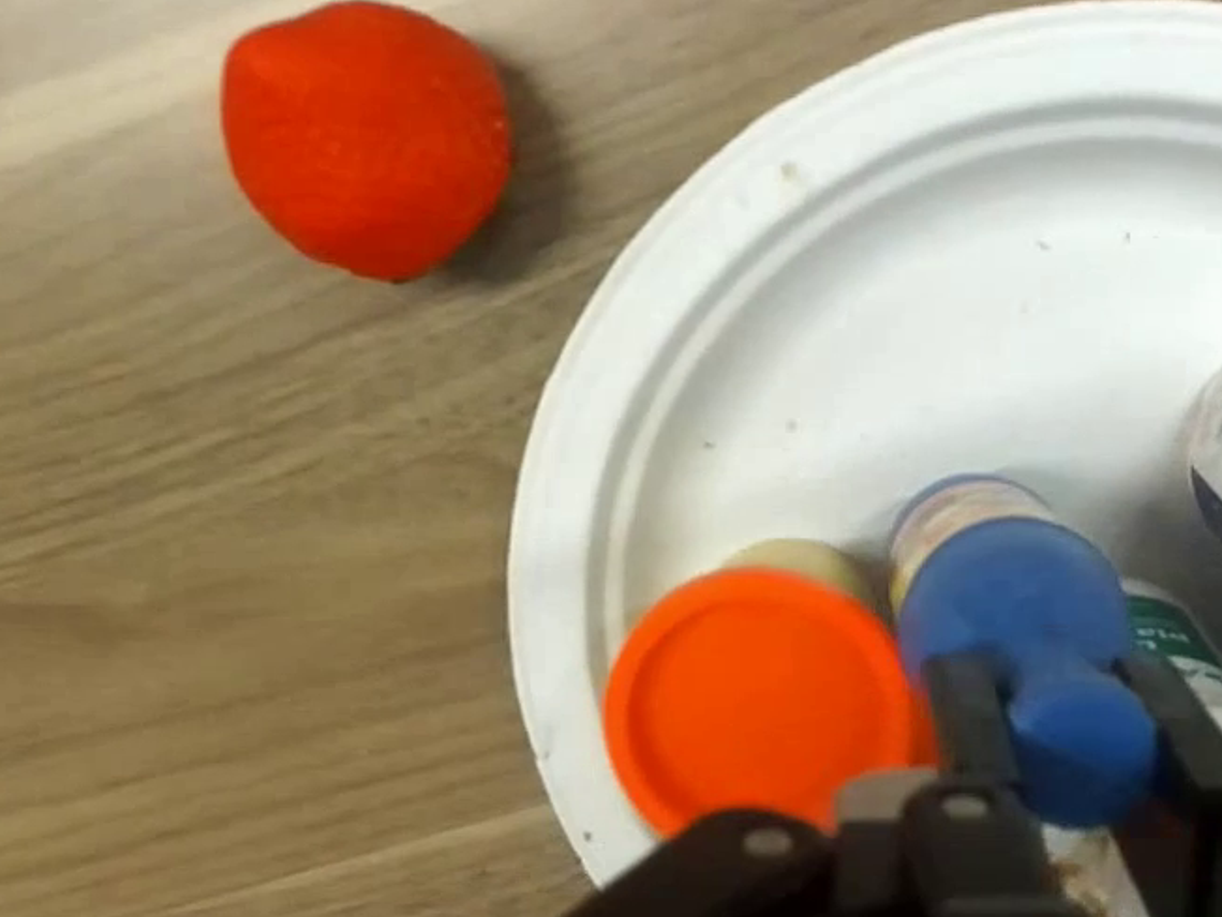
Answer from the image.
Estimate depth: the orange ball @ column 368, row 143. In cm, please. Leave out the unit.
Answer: 21.0
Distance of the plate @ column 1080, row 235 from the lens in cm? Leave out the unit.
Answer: 25.0
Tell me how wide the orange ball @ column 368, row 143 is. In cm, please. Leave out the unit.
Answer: 4.4
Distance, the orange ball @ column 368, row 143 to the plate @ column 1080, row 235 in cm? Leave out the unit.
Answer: 12.4
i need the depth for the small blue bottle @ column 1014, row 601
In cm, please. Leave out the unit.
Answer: 18.1
